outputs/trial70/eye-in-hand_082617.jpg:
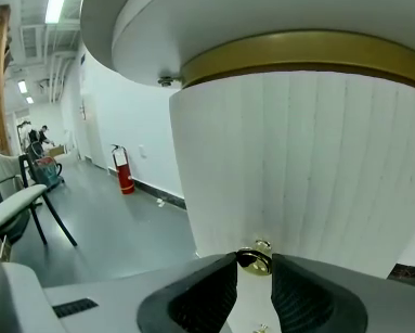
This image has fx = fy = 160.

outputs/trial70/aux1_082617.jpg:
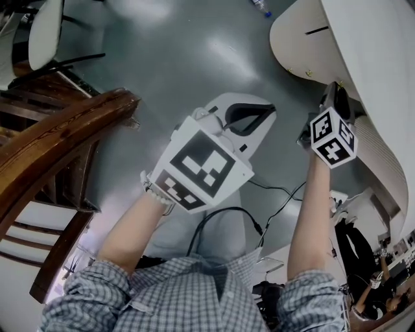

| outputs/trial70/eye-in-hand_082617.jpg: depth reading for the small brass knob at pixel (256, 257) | 99 mm. |
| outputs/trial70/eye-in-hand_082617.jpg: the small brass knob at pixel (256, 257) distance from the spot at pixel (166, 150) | 1153 mm. |
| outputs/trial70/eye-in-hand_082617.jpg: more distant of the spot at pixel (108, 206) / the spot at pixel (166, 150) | The spot at pixel (108, 206). |
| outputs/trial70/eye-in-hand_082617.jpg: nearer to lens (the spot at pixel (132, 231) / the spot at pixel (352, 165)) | The spot at pixel (352, 165). |
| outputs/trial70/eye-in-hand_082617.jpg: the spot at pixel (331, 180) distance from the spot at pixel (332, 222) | 34 mm. |
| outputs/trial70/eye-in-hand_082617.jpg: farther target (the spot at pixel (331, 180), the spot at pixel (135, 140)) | The spot at pixel (135, 140). |
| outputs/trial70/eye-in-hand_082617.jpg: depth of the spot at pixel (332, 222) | 91 mm. |
